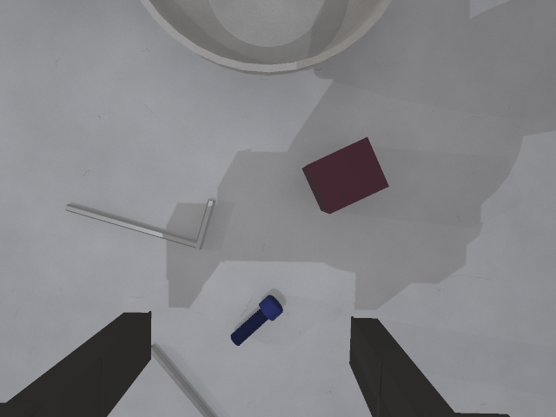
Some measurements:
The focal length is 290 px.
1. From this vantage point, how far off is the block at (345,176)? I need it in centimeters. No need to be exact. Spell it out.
fourteen centimetres
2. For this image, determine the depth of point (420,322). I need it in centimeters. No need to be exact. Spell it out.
seventeen centimetres
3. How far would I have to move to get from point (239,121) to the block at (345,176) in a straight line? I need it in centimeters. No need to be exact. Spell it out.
seven centimetres
